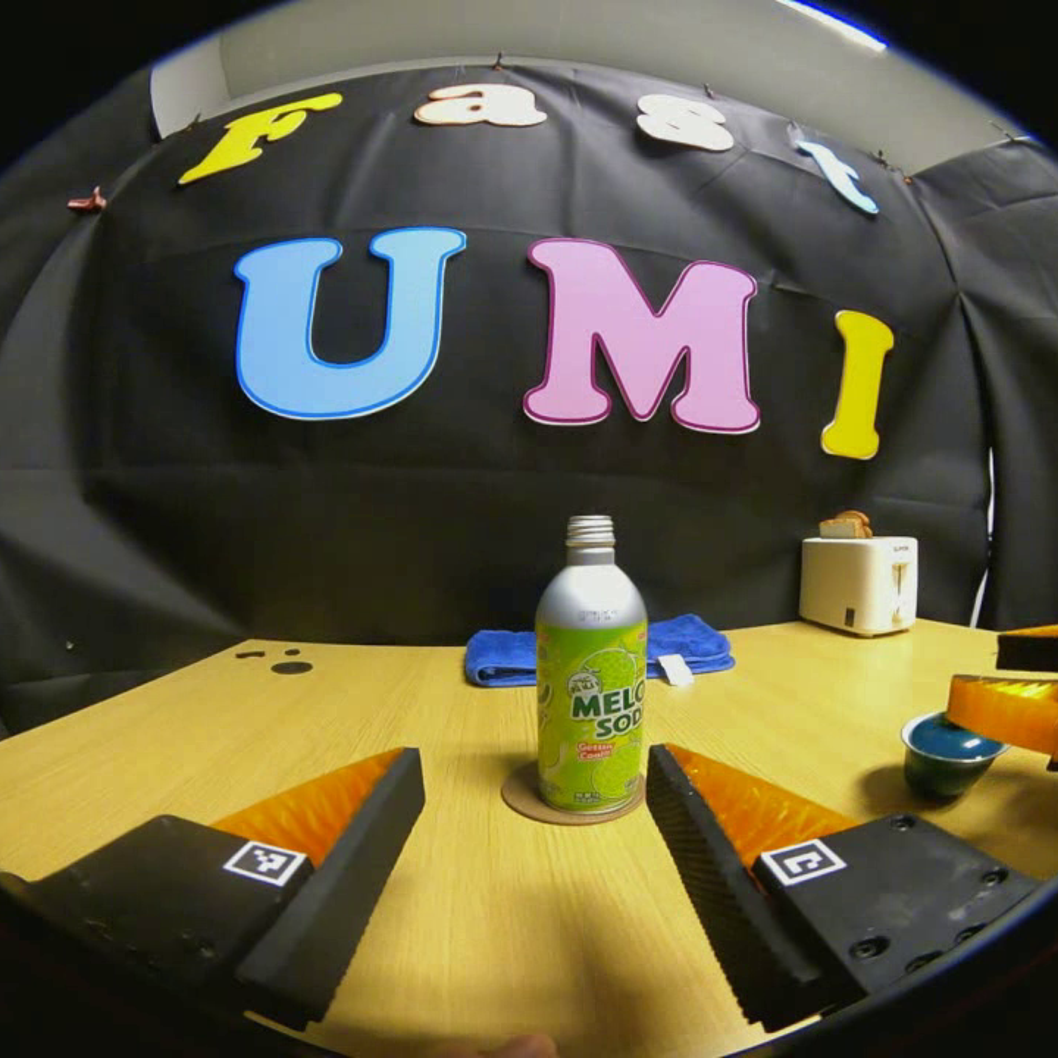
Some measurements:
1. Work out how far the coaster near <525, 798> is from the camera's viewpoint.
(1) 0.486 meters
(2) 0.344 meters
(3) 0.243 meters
(3)
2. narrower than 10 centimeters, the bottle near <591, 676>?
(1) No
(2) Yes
(2)
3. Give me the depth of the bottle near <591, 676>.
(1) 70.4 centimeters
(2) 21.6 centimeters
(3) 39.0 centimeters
(2)
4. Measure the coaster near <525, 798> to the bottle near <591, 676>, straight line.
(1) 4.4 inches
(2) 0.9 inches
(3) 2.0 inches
(1)
